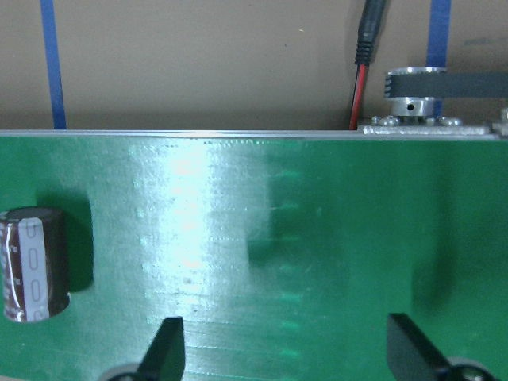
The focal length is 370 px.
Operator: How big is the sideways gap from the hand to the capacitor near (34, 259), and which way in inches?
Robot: left by 4.8
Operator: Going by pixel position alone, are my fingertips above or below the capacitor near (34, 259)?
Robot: below
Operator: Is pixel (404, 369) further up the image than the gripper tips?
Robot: no
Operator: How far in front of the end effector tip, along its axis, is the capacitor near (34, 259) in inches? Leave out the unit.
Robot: 1.0
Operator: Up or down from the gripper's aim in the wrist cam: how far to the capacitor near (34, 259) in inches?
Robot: up by 0.9
